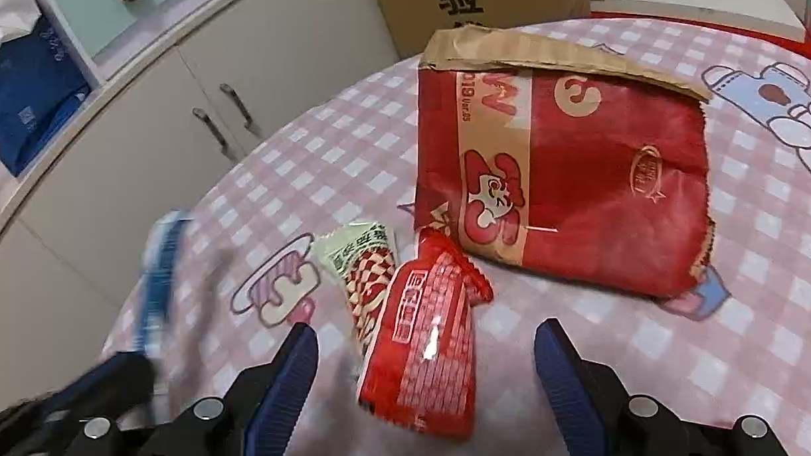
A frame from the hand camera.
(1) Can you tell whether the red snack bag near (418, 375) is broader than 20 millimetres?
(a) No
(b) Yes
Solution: b
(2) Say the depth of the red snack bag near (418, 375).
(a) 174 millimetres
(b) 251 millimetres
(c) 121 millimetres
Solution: c
